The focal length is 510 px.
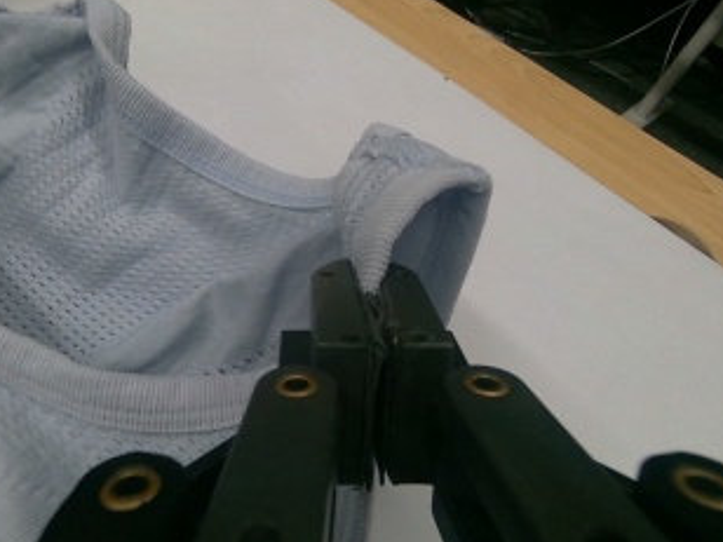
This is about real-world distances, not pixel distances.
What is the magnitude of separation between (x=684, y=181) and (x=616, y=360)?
0.539 ft

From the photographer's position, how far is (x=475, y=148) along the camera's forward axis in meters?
0.273

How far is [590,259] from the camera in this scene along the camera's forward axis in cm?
24.4

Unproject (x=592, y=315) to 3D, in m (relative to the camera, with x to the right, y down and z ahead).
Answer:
(0.098, 0.019, 0.226)

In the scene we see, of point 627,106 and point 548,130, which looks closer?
point 548,130

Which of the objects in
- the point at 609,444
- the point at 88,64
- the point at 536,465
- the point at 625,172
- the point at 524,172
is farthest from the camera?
the point at 625,172

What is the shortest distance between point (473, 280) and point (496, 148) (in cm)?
8.8

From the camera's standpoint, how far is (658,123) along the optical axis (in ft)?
4.967

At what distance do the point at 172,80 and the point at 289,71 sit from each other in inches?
2.53

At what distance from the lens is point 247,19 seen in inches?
11.90

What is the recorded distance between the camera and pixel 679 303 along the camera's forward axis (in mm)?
239

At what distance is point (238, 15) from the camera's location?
304 millimetres

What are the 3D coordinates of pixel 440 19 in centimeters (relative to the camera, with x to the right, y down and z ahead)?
(5.7, -18.4, 37.9)

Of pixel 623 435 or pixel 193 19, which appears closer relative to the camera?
pixel 623 435

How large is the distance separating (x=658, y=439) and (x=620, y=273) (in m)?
0.076

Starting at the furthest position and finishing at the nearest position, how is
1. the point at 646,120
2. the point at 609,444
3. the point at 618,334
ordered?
1. the point at 646,120
2. the point at 618,334
3. the point at 609,444

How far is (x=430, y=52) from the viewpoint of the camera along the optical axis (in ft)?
1.151

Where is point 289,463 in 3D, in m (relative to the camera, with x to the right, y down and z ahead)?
(-0.008, 0.021, 0.055)

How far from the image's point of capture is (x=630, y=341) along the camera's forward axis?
22.2 centimetres

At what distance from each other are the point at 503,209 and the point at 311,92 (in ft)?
0.390

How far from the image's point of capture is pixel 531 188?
0.264m

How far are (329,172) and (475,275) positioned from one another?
8.3 cm

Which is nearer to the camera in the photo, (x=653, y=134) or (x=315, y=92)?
(x=315, y=92)
